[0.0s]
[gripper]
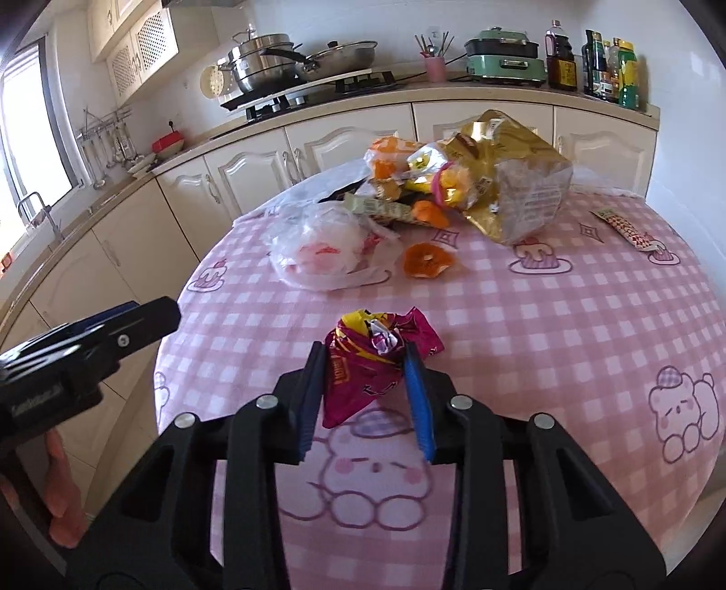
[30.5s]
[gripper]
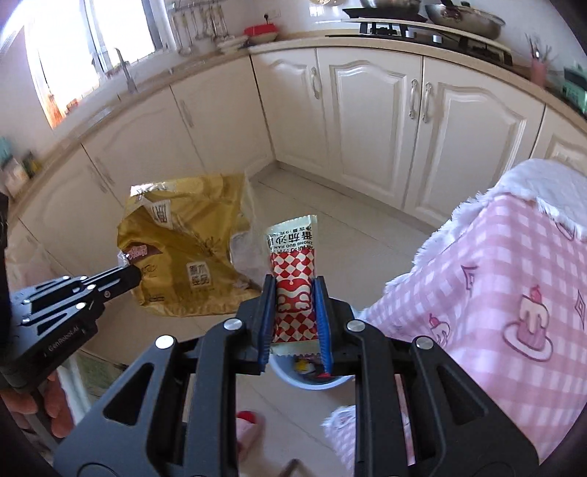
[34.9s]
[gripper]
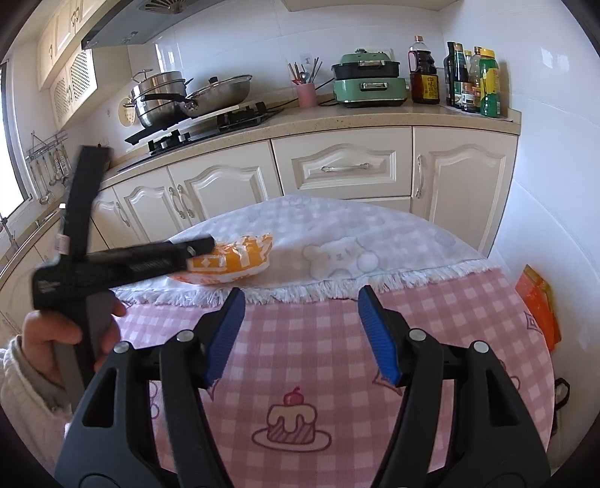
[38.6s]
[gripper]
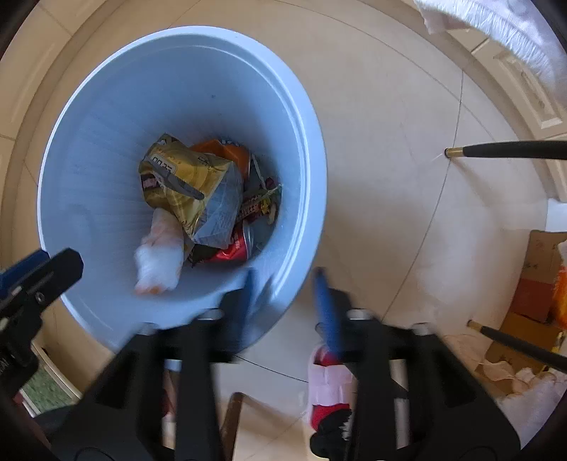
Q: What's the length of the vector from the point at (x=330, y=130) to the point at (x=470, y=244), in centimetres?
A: About 42cm.
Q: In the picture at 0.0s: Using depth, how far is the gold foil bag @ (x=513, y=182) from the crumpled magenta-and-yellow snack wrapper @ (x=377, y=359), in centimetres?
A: That's roughly 15cm.
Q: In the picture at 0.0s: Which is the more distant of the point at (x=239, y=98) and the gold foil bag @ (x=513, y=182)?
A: The point at (x=239, y=98) is further away.
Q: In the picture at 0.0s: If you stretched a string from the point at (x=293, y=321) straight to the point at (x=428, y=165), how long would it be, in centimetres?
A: They're about 20cm apart.
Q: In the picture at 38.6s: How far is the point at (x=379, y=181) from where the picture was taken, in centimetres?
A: Close to 37cm.
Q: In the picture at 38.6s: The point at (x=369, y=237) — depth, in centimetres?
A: Close to 37cm.
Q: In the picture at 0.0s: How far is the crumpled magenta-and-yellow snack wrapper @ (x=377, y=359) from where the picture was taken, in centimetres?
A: 11cm from the camera.
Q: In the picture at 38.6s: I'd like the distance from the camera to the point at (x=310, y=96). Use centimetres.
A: 36cm.
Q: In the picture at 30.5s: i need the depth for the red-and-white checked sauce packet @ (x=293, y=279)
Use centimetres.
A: Roughly 11cm.
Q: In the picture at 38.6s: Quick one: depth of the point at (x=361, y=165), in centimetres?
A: Maybe 37cm.
